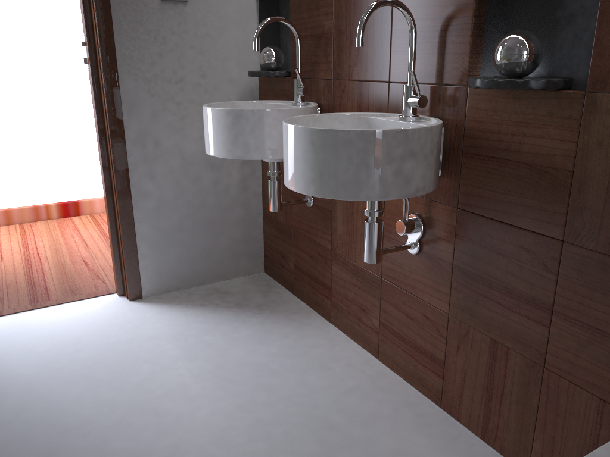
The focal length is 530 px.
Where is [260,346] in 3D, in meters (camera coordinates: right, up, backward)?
(-0.17, -0.44, -1.98)

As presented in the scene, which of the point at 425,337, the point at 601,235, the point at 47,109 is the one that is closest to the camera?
the point at 601,235

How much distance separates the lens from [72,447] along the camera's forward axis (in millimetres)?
1463

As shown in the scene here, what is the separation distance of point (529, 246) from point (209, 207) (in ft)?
5.04

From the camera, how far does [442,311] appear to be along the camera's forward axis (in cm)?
154

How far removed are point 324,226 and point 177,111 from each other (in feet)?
2.65

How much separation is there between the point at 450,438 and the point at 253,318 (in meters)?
0.96

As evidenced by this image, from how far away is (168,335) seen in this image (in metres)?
2.06

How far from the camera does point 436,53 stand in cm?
140

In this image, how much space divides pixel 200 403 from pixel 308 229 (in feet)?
2.72

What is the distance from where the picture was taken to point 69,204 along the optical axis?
3.59 metres

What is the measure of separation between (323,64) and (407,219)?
70 centimetres

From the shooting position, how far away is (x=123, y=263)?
2.32 meters

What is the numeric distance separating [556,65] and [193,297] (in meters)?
1.73

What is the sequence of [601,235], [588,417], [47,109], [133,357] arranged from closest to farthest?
[601,235]
[588,417]
[133,357]
[47,109]

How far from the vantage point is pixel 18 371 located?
5.99 feet

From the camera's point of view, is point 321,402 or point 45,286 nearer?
point 321,402

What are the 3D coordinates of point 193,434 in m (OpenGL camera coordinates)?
(-0.32, -0.59, -1.51)

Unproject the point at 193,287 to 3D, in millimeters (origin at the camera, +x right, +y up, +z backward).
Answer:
(-524, -277, -2490)

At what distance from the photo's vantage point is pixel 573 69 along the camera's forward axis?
3.93 feet

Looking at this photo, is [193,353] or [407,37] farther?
[193,353]

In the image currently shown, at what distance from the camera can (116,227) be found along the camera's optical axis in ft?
7.59

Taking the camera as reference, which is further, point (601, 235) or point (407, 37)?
point (407, 37)
